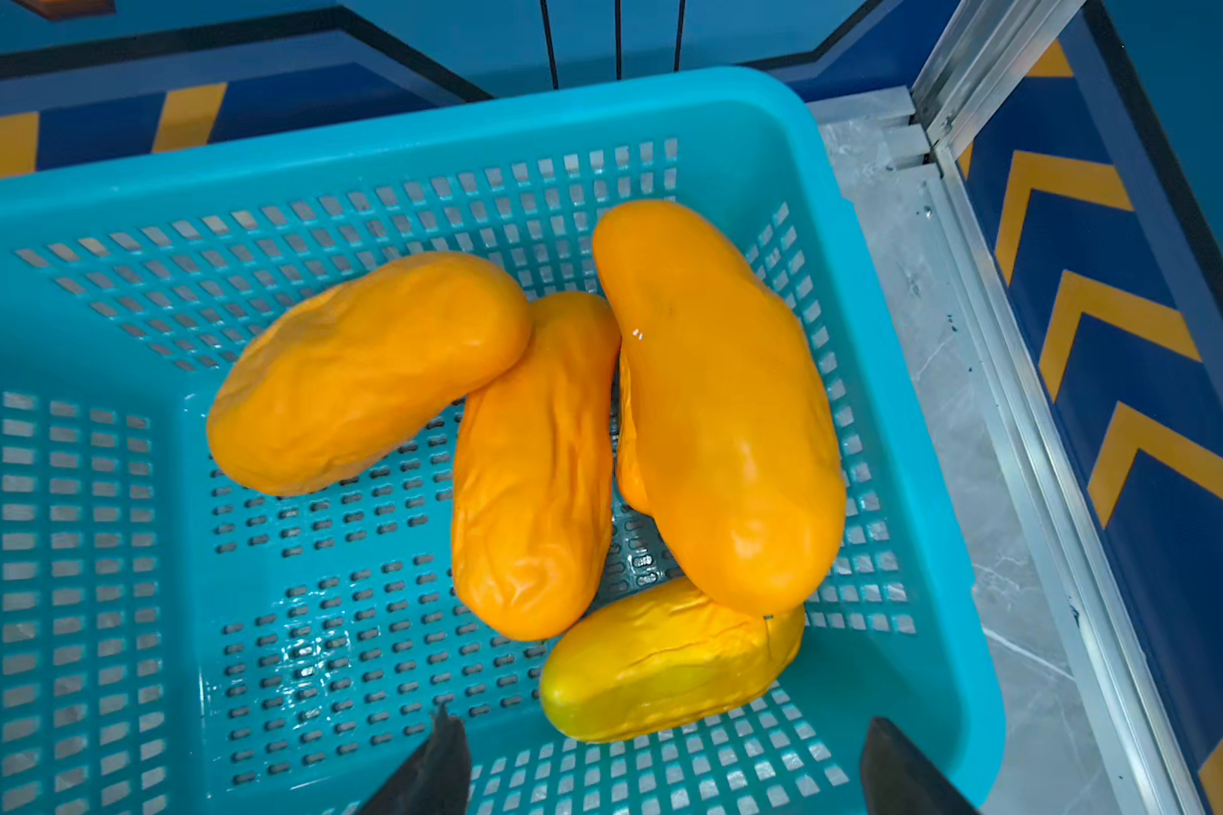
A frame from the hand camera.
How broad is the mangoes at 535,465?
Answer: around 66 mm
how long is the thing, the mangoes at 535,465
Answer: around 142 mm
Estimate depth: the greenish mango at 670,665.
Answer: around 207 mm
